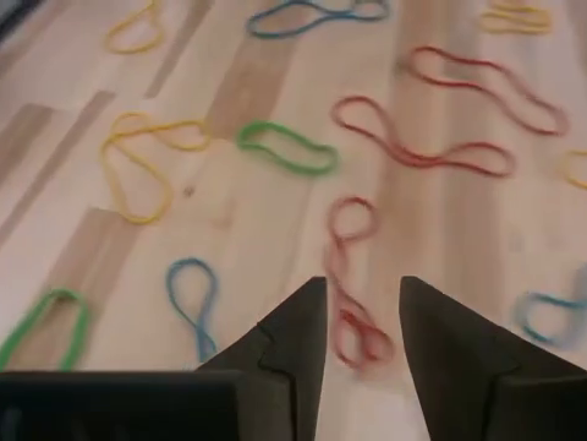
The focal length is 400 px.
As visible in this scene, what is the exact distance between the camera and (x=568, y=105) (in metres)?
0.319

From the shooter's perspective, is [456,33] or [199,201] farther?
[456,33]

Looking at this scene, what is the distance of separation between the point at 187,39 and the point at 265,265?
0.230 m

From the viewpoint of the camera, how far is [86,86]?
0.322m

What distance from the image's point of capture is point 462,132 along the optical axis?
300mm

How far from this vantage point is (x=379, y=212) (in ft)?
0.854

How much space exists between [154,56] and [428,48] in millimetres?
241

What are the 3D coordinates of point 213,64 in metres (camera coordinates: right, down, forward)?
(-0.066, -0.130, 0.338)

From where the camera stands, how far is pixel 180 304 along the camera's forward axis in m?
0.227

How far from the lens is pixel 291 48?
0.352 metres

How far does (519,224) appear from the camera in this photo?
25.5 cm

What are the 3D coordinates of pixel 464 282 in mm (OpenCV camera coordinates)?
(104, 38, 233)

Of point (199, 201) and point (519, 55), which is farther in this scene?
point (519, 55)

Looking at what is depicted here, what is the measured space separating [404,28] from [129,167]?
10.92 inches

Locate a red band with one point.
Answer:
(341, 290)

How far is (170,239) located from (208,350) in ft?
0.243

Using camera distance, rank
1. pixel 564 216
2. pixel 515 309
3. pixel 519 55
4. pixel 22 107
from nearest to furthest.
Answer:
pixel 515 309 → pixel 564 216 → pixel 22 107 → pixel 519 55

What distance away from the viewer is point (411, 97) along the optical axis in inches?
12.61
